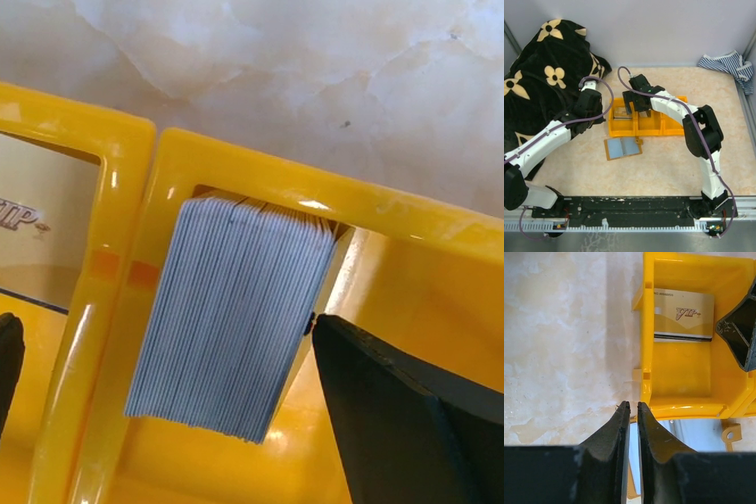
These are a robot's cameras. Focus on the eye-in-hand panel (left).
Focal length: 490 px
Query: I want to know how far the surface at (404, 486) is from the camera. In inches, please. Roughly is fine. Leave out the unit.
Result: 4
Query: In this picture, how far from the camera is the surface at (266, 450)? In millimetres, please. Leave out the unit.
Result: 218
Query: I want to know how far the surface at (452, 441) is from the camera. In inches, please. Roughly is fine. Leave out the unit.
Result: 3
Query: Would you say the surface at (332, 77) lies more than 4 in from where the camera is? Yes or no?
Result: Yes
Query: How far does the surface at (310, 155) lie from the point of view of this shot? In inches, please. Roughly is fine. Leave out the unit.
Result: 7
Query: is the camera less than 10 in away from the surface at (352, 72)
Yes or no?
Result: Yes
